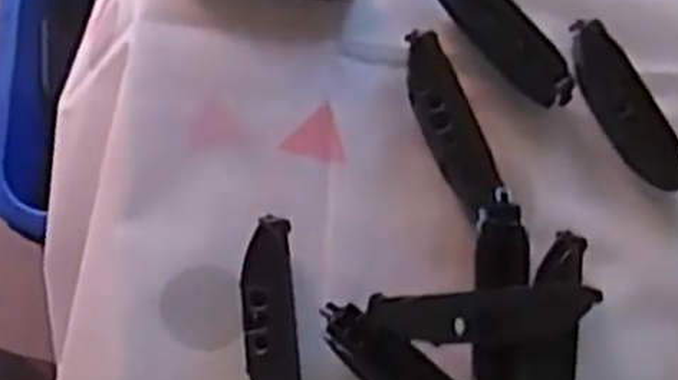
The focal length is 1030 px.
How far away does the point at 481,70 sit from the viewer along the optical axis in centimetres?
42.6

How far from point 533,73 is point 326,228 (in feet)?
0.350

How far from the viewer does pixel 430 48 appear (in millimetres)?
410

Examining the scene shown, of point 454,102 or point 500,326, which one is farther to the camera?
point 454,102

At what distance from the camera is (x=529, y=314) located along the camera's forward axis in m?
0.358

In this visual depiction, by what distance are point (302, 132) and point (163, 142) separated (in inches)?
2.15

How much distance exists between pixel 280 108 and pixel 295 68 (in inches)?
0.75

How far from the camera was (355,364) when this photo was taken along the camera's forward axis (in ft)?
1.211

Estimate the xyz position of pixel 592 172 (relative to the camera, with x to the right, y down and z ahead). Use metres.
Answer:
(0.102, -0.007, 0.415)

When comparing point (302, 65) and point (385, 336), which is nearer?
point (385, 336)

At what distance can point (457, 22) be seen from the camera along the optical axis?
1.393ft

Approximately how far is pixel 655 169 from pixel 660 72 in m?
0.045

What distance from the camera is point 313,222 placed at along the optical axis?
39.5cm

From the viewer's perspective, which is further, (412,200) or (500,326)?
(412,200)

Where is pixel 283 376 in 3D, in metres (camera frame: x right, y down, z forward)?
(-0.020, 0.066, 0.362)

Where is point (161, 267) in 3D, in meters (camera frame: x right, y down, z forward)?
(-0.067, 0.029, 0.386)

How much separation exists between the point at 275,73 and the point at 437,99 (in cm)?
6.7

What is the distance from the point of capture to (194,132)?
1.328ft

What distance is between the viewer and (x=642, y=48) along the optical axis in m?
0.431

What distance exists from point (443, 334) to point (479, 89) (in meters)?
0.109

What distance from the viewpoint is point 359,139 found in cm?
41.0
